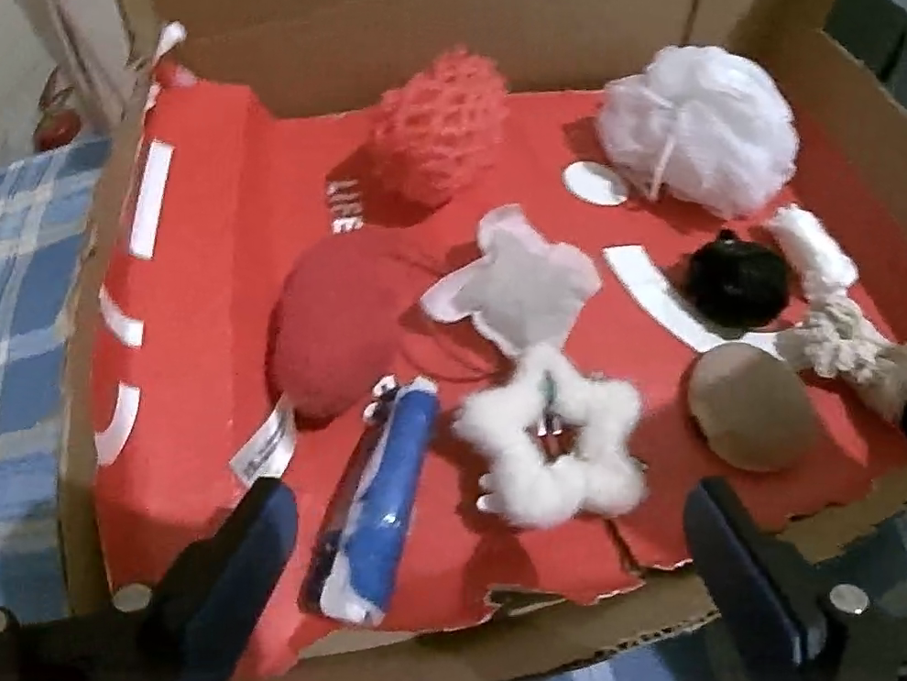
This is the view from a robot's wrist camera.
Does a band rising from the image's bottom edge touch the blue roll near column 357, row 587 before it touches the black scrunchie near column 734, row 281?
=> yes
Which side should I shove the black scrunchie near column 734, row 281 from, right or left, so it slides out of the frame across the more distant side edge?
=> right
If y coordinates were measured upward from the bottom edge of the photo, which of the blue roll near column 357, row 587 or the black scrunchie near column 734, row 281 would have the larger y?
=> the black scrunchie
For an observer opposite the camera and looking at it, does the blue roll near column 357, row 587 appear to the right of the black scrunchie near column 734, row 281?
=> yes
